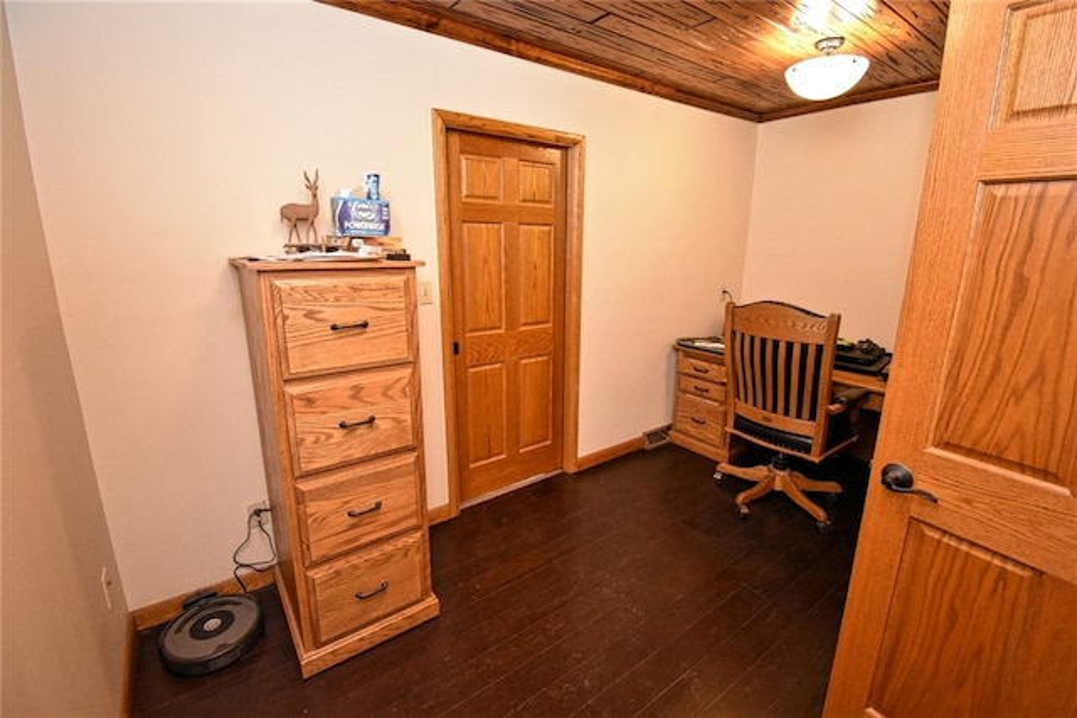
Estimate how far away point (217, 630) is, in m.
1.711
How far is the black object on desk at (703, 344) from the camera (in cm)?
330.7
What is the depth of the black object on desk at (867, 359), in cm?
252.1
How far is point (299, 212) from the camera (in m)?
1.756
